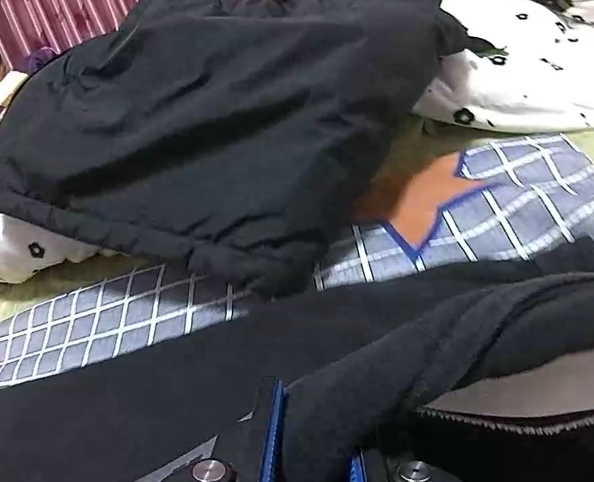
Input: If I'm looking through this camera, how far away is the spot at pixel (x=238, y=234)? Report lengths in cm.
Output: 34.0
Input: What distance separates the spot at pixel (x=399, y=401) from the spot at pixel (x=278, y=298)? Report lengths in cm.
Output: 26.5
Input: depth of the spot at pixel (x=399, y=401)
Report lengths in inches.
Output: 3.3
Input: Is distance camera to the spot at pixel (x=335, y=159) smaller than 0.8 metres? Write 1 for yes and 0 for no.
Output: 1
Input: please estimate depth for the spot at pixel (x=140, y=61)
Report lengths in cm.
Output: 39.7
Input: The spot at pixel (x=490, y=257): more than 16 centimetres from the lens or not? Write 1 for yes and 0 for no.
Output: 1
